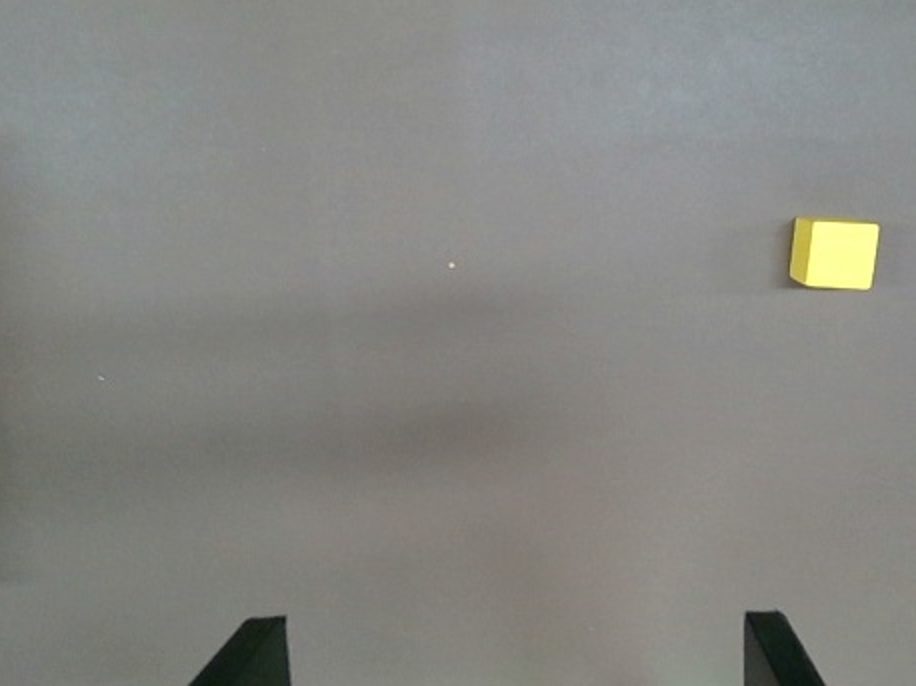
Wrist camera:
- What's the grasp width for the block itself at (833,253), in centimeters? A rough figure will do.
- approximately 6 centimetres
